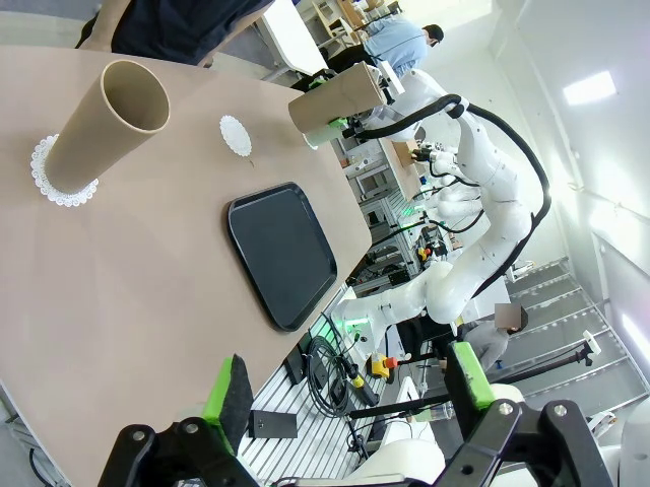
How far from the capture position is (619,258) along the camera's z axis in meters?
3.095

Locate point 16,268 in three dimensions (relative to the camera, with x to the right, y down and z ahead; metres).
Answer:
(-0.308, 0.021, 0.276)

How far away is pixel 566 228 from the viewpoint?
4355 millimetres

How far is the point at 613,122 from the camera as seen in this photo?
2439 millimetres

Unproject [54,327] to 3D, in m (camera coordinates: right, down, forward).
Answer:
(-0.275, 0.082, 0.298)

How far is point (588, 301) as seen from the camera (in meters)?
3.846

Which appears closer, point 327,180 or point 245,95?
point 245,95

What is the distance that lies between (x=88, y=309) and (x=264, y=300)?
31.4 centimetres

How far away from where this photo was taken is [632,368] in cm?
256.7

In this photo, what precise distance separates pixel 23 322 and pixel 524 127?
531.0 cm

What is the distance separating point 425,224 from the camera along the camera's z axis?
2.611 metres

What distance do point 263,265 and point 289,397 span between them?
0.365m

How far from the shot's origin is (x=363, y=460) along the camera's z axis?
1.002 meters

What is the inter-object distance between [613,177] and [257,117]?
357.7 cm

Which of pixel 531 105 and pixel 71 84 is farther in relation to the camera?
pixel 531 105

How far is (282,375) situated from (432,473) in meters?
0.506

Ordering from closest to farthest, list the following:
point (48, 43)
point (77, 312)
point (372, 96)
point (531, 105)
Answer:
point (77, 312) < point (372, 96) < point (48, 43) < point (531, 105)

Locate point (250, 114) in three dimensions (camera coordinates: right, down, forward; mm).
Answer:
(-175, -315, 822)

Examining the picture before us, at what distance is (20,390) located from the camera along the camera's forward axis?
0.785 ft

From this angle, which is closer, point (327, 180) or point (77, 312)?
point (77, 312)

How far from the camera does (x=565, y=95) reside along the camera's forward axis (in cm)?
312.7

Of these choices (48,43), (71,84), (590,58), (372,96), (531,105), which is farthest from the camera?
(531,105)

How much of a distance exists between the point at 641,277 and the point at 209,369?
13.180 feet
